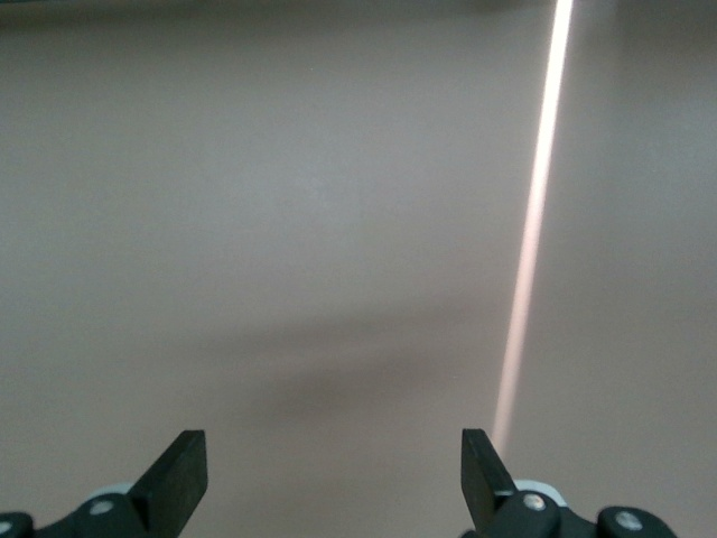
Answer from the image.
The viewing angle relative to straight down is 5 deg.
